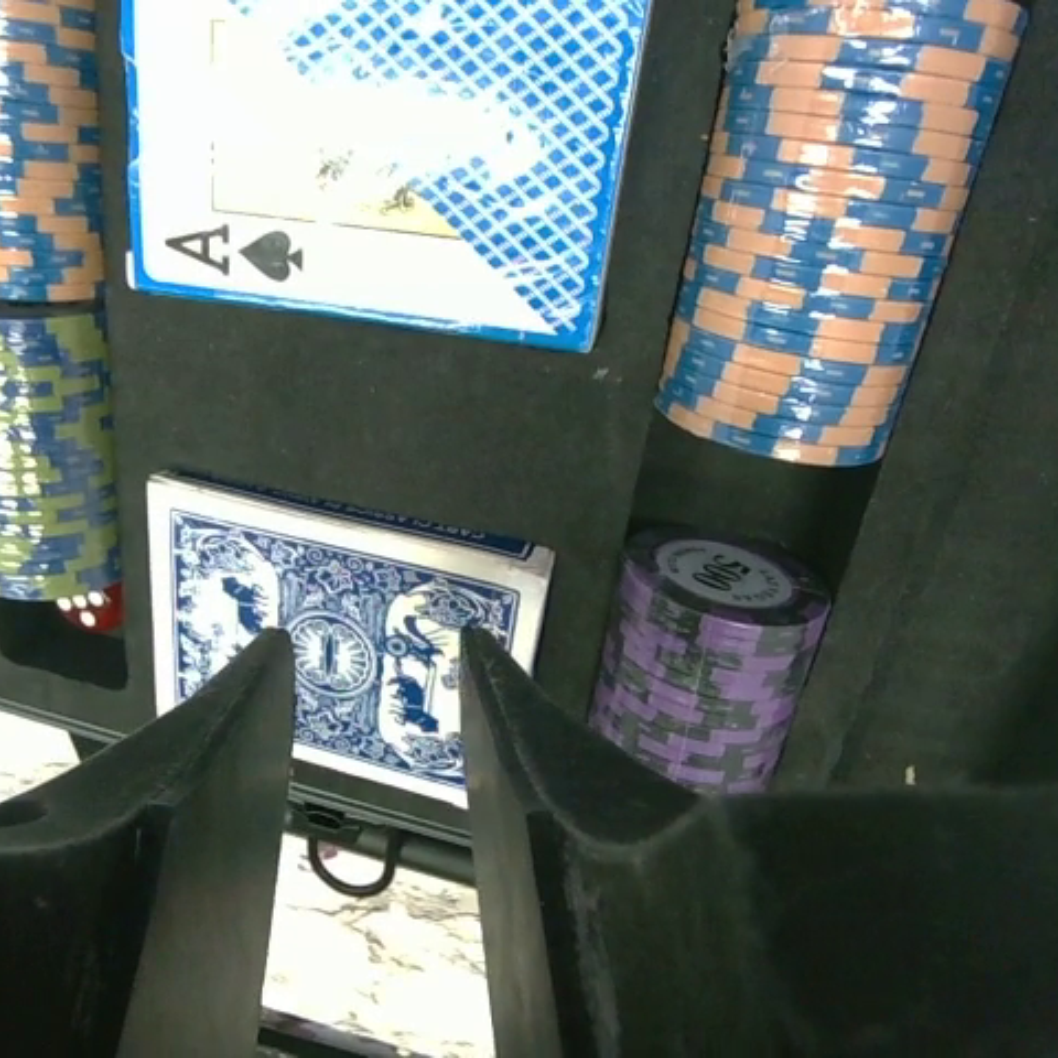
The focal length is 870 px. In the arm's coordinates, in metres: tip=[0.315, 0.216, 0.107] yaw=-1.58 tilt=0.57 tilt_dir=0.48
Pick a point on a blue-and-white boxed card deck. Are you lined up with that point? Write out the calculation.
Blue-and-white boxed card deck: pixel (375, 594)
Where the gripper would land: (428, 574)
Error right in the image ≈ -0.011 m
Error up in the image ≈ -0.005 m
Image right, in the arm's axes = (cos(yaw), sin(yaw)) = (cos(-1.58), sin(-1.58)) = (-0.009, -1.000)
Image up, in the arm's axes = (-sin(yaw), cos(yaw)) = (1.000, -0.009)
Move = error right × image right + error up × image up = -0.011 × (-0.009, -1.000) + (-0.005) × (1.000, -0.009) = (-0.005, 0.011) m
Goal = tip + move = (0.315, 0.216) + (-0.005, 0.011) = (0.310, 0.227) m
Distance to move = √((-0.005)² + 0.011²) = 0.012 m
Lined up (within 0.02 m)? 0.012 < 0.02, so yes
